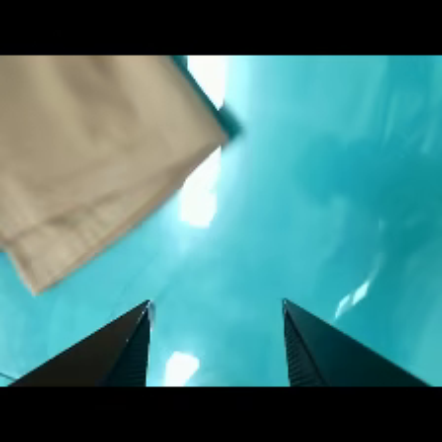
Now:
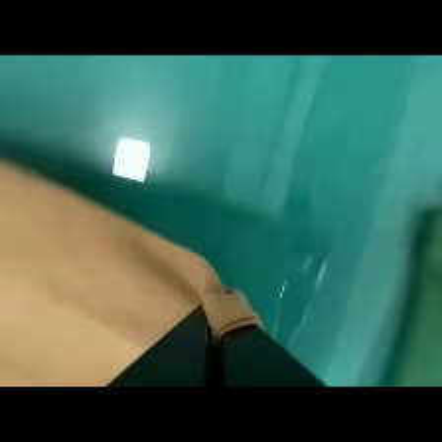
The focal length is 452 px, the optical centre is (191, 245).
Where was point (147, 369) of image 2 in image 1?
on the gripper
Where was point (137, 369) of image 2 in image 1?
on the gripper
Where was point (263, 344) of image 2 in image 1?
on the gripper
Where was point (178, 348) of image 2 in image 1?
on the gripper
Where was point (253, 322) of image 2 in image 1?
on the gripper
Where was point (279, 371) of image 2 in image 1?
on the gripper
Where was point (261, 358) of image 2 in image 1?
on the gripper
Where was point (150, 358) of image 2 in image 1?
on the gripper
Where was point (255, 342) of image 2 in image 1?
on the gripper
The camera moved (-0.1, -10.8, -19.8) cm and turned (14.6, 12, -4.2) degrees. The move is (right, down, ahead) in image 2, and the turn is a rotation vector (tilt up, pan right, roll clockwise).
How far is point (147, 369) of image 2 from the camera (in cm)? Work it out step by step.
In image 1: it moves with the camera, so can't triangulate
Depth by eye: about 11.1 cm
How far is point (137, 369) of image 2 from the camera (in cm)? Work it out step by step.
In image 1: it moves with the camera, so can't triangulate
Depth by eye: about 11.1 cm
